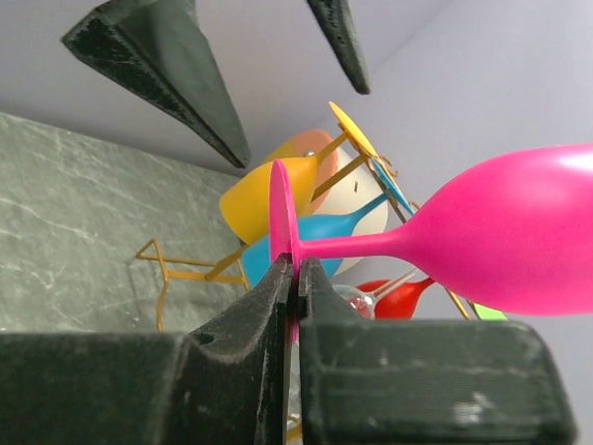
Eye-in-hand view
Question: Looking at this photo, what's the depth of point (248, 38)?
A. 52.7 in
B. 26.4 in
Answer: B

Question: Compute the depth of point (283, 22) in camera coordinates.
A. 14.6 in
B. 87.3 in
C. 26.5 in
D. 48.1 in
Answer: C

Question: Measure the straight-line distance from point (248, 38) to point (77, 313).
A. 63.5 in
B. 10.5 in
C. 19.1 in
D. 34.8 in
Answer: C

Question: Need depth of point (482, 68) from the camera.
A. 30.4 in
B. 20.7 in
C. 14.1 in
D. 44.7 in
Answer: A

